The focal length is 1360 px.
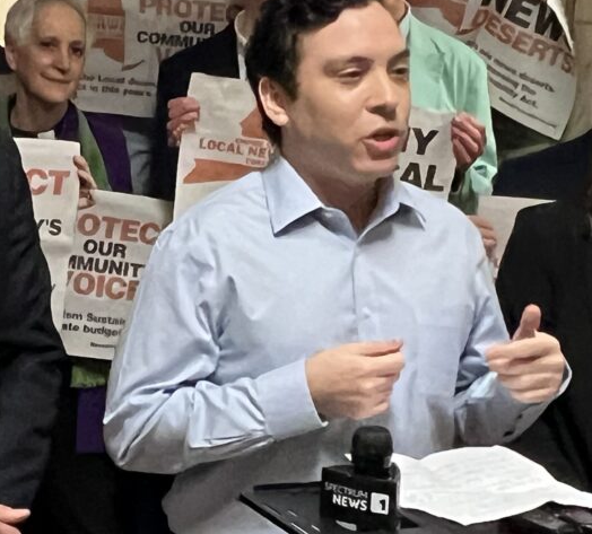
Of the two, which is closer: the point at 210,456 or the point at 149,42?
the point at 210,456

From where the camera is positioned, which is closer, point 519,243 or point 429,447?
point 429,447

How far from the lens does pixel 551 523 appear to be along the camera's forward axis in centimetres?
175

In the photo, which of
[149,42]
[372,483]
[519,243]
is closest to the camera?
[372,483]

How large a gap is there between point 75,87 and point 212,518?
139cm

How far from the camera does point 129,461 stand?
190 cm

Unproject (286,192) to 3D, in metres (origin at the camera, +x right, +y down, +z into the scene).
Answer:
(-0.01, -0.11, 1.98)

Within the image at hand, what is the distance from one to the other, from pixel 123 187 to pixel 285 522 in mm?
1571

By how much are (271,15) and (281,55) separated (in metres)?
0.09

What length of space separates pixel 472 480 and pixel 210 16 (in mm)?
1816

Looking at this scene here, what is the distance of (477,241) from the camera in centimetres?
210

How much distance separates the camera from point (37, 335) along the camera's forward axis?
210 cm

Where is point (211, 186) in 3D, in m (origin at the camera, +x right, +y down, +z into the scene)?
(-0.18, -0.17, 2.93)

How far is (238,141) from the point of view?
9.62 feet

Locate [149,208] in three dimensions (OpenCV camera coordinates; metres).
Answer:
(-0.33, -0.13, 3.04)

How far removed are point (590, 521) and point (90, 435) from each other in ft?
5.26

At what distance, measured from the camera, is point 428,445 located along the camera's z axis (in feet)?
6.62

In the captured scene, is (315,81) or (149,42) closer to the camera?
(315,81)

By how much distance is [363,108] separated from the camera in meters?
1.94

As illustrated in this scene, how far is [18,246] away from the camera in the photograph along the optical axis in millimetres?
2063

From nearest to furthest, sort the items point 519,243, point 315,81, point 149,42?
point 315,81
point 519,243
point 149,42

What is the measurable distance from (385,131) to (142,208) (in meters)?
1.18

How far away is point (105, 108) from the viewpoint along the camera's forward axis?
328 centimetres
